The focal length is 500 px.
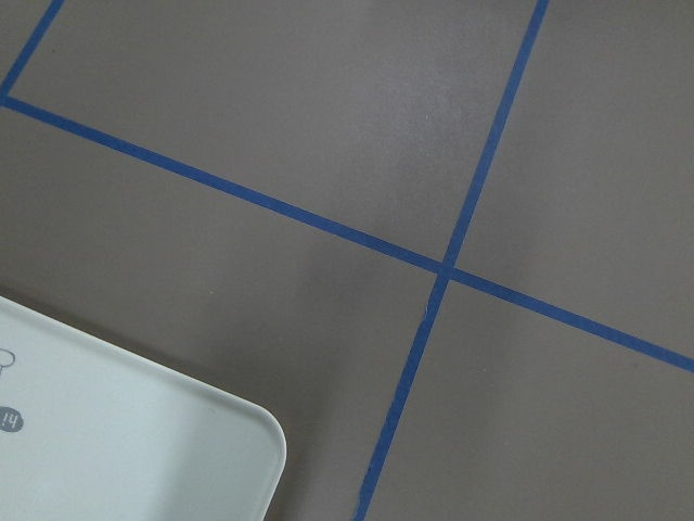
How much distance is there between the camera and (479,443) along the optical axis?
377 mm

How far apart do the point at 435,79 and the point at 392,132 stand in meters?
0.064

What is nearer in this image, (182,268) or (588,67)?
(182,268)

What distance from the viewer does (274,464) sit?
366mm

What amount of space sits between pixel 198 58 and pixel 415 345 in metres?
0.307

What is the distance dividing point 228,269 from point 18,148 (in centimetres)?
20.5

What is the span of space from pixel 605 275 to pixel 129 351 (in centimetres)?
38.2

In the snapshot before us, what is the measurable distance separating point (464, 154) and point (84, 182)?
0.317 m

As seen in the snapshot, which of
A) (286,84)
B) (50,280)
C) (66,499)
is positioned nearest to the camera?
(66,499)

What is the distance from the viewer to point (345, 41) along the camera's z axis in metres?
0.442

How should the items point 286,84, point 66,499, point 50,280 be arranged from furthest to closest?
1. point 286,84
2. point 50,280
3. point 66,499

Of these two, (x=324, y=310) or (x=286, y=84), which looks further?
(x=286, y=84)

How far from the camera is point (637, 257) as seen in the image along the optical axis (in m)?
0.410

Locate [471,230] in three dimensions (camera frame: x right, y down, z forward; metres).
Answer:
(0.102, -0.023, 0.410)

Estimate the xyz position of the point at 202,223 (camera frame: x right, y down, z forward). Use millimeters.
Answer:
(-117, -29, 406)

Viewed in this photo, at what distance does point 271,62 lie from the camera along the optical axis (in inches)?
17.17

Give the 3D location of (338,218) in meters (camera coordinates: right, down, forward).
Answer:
(-0.007, -0.033, 0.410)

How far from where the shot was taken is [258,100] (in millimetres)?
429

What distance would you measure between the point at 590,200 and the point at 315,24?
0.928ft

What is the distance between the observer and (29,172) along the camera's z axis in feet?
1.346

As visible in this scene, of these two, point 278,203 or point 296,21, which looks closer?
point 278,203

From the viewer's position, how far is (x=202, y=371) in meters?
0.382

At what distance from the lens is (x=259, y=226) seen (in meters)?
0.406
